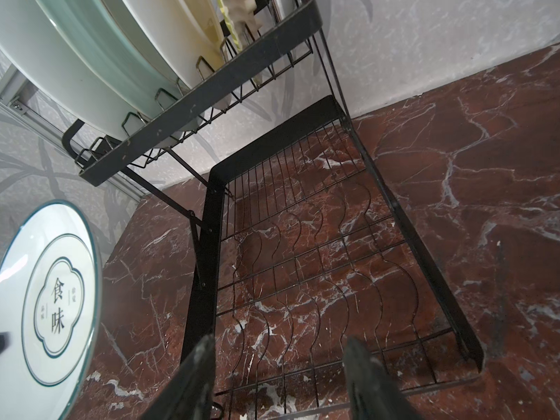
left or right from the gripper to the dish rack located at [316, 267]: right
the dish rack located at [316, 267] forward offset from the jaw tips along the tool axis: 206 mm
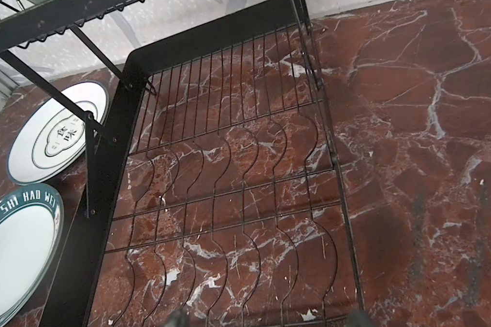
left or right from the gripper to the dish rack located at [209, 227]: left
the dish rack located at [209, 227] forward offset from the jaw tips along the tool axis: 231 mm
